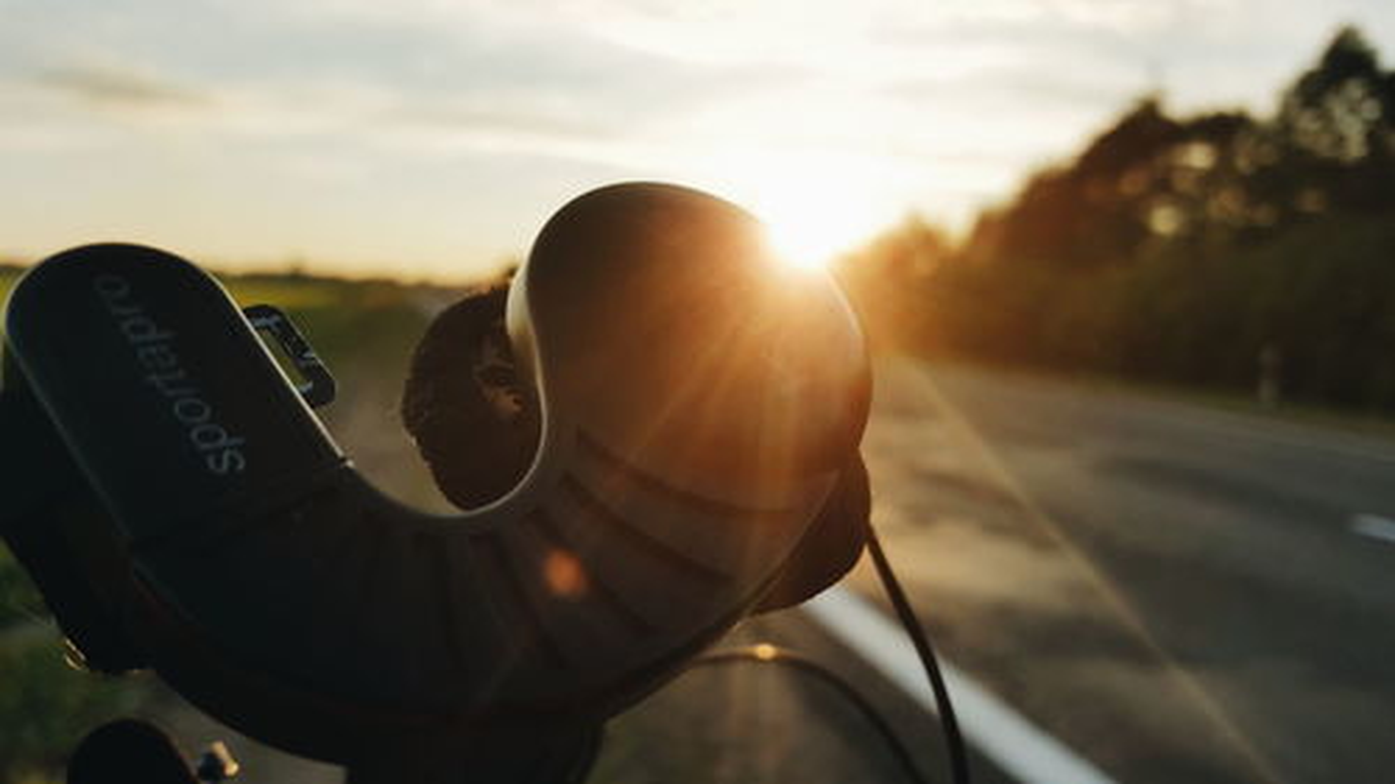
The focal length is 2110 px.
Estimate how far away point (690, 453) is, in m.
0.45
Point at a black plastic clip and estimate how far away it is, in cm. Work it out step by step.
Pixel: (294, 352)
Edges: (258, 305), (330, 400)
Apparent size = √((330 - 258)² + (400 - 305)²) = 119 px
Real size ≈ 2.8 cm
Depth = focal length × real size / apparent size = 2110 × 2.8 / 119 = 49.6 cm
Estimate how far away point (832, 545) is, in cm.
49.4
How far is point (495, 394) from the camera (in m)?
0.51
